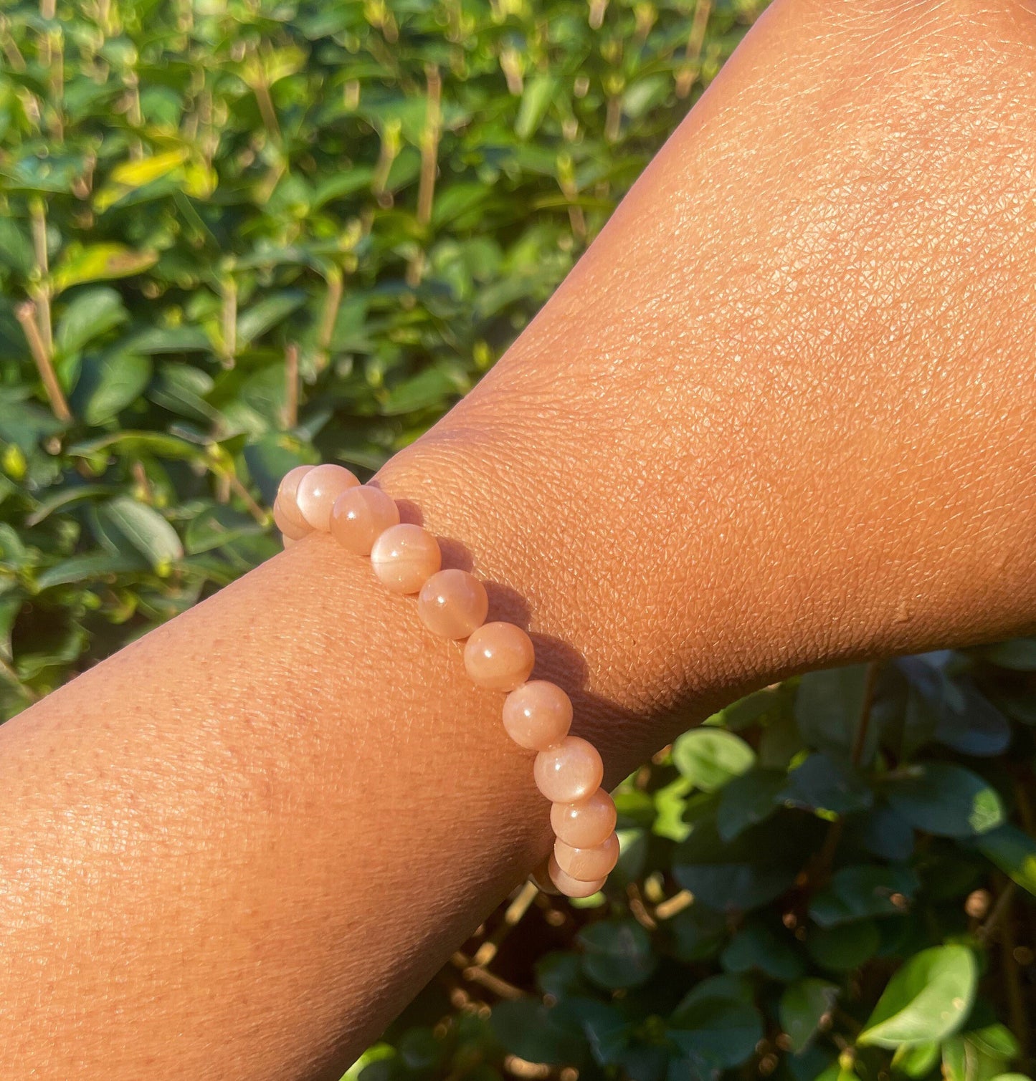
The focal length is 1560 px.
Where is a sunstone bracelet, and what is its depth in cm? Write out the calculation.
Location: (481, 656)
Edges: (322, 465), (618, 857)
Size in the image = √((618 - 322)² + (857 - 465)²) = 491 px
Physical size ≈ 5.9 cm
Depth = focal length × physical size / size in the image = 1560 × 5.9 / 491 = 18.7 cm
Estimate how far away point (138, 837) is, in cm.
17.3
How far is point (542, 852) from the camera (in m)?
0.200
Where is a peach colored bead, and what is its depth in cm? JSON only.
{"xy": [406, 558], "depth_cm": 18.5}
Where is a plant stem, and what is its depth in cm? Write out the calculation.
Location: (429, 144)
Edges: (424, 224), (435, 65)
Size in the image = √((435 - 424)² + (224 - 65)²) = 159 px
Physical size ≈ 3.2 cm
Depth = focal length × physical size / size in the image = 1560 × 3.2 / 159 = 31.4 cm
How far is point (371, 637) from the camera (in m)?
0.185
